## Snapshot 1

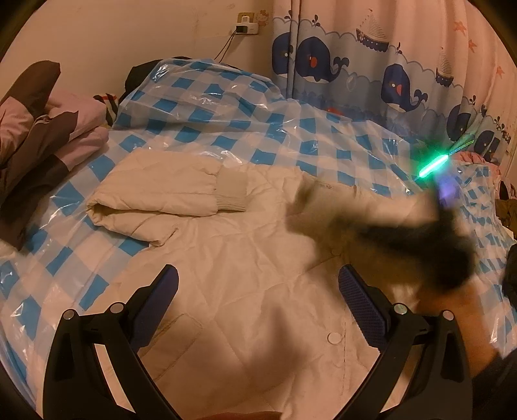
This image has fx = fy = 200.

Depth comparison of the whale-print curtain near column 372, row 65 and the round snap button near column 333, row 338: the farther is the whale-print curtain.
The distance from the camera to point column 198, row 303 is 8 inches.
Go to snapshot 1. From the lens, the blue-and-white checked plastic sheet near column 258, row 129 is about 21 inches away.
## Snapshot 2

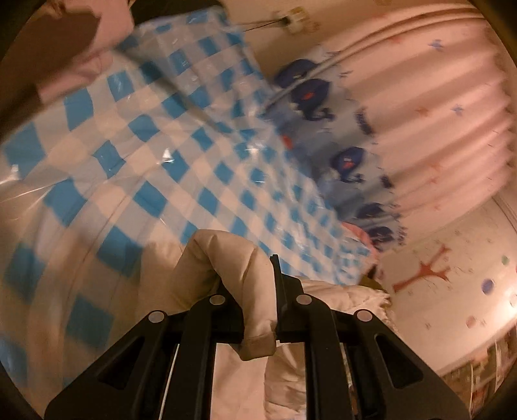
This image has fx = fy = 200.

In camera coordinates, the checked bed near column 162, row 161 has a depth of 14 inches.
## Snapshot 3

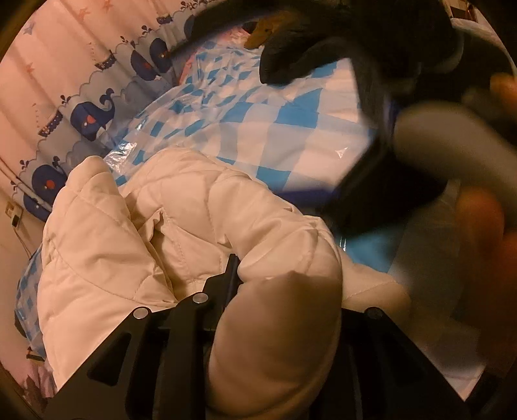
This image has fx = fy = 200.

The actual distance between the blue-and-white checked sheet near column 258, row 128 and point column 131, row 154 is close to 21 inches.
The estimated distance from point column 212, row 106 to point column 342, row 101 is 17 inches.
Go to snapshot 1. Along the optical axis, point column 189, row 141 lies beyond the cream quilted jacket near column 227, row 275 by 10 inches.
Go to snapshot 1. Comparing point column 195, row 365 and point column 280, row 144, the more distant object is point column 280, row 144.
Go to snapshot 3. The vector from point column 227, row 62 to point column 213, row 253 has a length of 36 inches.
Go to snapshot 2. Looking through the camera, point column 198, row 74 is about 15 inches away.
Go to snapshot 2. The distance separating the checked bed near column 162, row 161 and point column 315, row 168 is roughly 34 inches.
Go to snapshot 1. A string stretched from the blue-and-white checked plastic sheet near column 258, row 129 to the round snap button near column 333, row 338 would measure 21 inches.
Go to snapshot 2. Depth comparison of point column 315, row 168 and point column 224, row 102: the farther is point column 315, row 168.
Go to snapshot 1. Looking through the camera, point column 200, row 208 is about 12 inches away.
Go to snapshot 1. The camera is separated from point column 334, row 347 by 6 inches.
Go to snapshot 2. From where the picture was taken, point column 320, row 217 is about 33 inches away.
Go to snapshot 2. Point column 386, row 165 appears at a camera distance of 39 inches.
